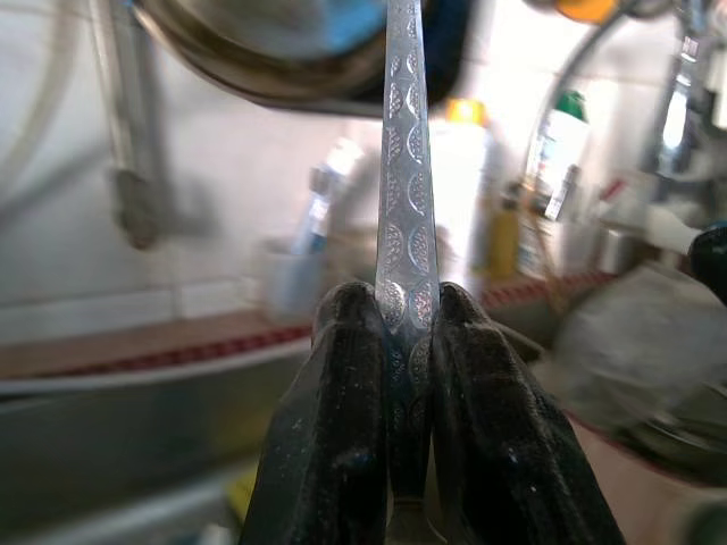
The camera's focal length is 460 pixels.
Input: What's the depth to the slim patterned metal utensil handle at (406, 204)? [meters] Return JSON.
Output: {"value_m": 0.108}
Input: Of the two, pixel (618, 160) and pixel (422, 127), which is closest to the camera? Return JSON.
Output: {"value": "pixel (422, 127)"}
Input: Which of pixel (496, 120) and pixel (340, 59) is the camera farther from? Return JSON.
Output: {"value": "pixel (496, 120)"}
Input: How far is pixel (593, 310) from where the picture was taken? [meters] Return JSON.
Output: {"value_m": 0.590}
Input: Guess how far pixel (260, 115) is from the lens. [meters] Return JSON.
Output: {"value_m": 0.438}
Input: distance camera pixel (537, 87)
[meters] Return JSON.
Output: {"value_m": 0.586}
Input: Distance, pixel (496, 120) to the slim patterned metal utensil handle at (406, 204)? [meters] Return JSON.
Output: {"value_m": 0.519}
